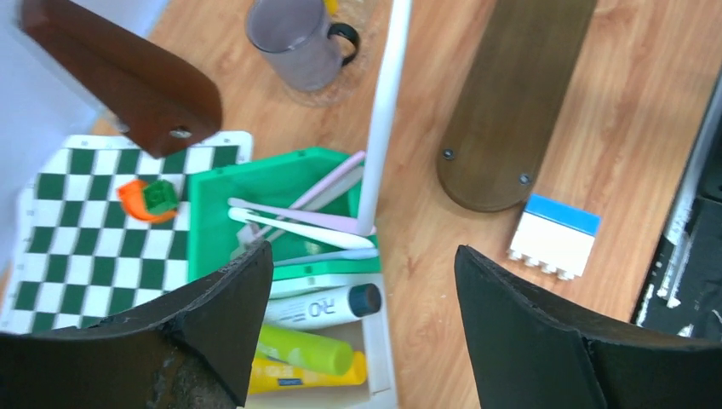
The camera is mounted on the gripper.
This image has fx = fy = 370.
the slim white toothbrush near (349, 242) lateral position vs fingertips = 1.6 cm to the left
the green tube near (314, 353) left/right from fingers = 4.4 cm to the left
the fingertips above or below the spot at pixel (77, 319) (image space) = above
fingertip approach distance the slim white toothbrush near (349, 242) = 11.4 cm
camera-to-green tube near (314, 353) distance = 31.4 cm
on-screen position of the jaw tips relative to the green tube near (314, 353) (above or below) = above
